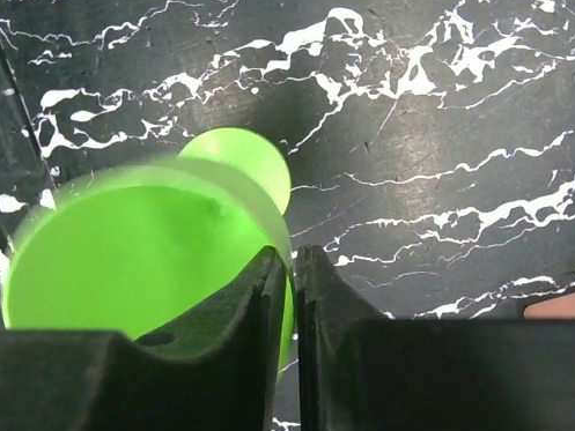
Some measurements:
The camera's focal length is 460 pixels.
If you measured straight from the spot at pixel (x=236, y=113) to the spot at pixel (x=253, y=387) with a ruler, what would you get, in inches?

8.5

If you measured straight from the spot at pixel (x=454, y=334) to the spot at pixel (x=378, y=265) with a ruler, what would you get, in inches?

10.8

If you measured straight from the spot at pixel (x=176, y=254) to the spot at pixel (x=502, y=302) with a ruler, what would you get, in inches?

8.7

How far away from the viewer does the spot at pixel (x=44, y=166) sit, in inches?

12.0

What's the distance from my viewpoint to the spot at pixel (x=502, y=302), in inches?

11.9

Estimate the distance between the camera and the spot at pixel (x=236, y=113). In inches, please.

11.0

